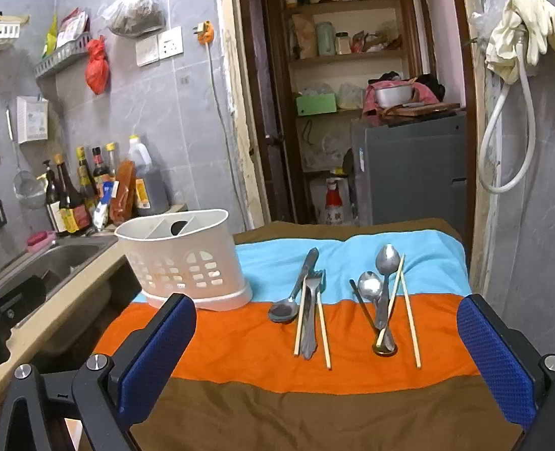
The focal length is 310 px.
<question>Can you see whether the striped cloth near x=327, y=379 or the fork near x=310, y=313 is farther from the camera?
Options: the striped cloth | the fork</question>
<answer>the fork</answer>
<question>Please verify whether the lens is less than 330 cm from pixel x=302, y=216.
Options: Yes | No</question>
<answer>Yes</answer>
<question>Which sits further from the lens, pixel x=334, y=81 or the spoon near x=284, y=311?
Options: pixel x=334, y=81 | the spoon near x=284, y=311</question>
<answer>pixel x=334, y=81</answer>
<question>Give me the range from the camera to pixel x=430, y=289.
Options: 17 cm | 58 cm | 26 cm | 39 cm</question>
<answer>39 cm</answer>
